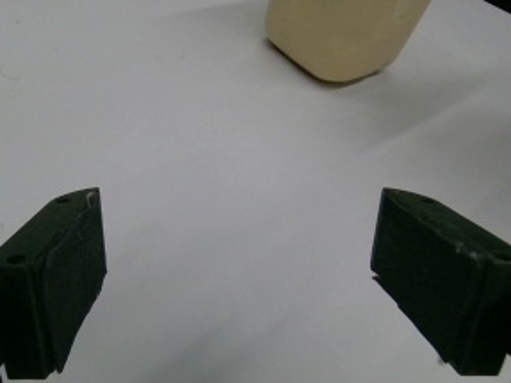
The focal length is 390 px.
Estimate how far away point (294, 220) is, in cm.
18.9
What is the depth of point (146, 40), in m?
0.269
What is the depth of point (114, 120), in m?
0.212
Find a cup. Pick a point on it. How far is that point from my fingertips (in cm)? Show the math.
Where the fingertips would meet: at (232, 197), depth ≈ 10.8 cm
Cup: at (340, 36), depth ≈ 23.9 cm
Forward = object depth − fingertip depth = 23.9 − 10.8 = 13.1 cm
Right of the fingertips ≈ 7.3 cm
Down from the fingertips ≈ -10.6 cm
Straight-line distance = √(forward² + right² + down²) = √(13.1² + 7.3² + (-10.6)²) = 18.4 cm
